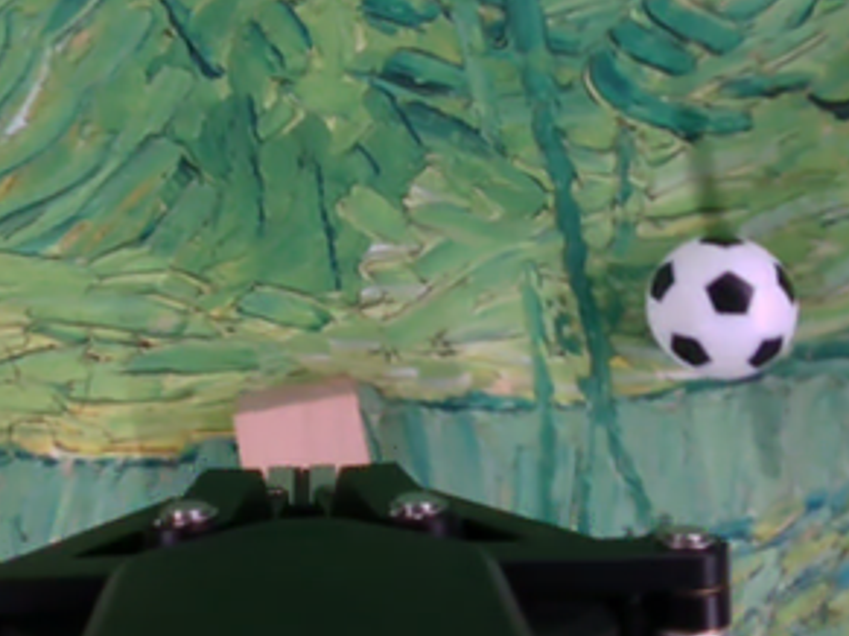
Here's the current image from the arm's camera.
[request] Jaw opening for the black-and-white mini ball at pixel (x=719, y=299)? Reply in plain English.
[reply] It measures about 35 millimeters.
